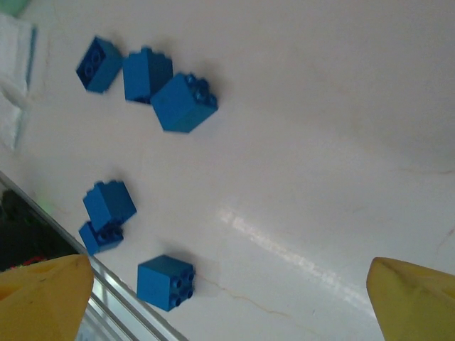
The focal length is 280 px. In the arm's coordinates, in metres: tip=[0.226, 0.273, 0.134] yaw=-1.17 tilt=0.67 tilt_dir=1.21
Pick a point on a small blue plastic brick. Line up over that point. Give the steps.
Small blue plastic brick: pixel (183, 103)
Spot straight below the gripper: (314, 214)
Error right in the image ≈ -0.092 m
Error up in the image ≈ 0.082 m
Image right, in the arm's axes = (cos(yaw), sin(yaw)) = (cos(-1.17), sin(-1.17)) = (0.390, -0.921)
Image up, in the arm's axes = (-sin(yaw), cos(yaw)) = (0.921, 0.390)
Move = error right · image right + error up · image up = -0.092 · (0.390, -0.921) + 0.082 · (0.921, 0.390) = (0.040, 0.117) m
Goal = tip + move = (0.226, 0.273) + (0.040, 0.117) = (0.266, 0.390) m
Length of the move = √(0.040² + 0.117²) = 0.124 m
Lined up before moving (within 0.02 m)? 0.124 ≥ 0.02, so no
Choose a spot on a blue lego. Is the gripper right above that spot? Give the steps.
Blue lego: pixel (100, 65)
Spot straight below the gripper: (314, 214)
Error right in the image ≈ -0.207 m
Error up in the image ≈ 0.135 m
Image right, in the arm's axes = (cos(yaw), sin(yaw)) = (cos(-1.17), sin(-1.17)) = (0.390, -0.921)
Image up, in the arm's axes = (-sin(yaw), cos(yaw)) = (0.921, 0.390)
Move = error right · image right + error up · image up = -0.207 · (0.390, -0.921) + 0.135 · (0.921, 0.390) = (0.044, 0.243) m
Goal = tip + move = (0.226, 0.273) + (0.044, 0.243) = (0.270, 0.516) m
Length of the move = √(0.044² + 0.243²) = 0.247 m
Lined up (within 0.02 m)? 0.247 ≥ 0.02, so no
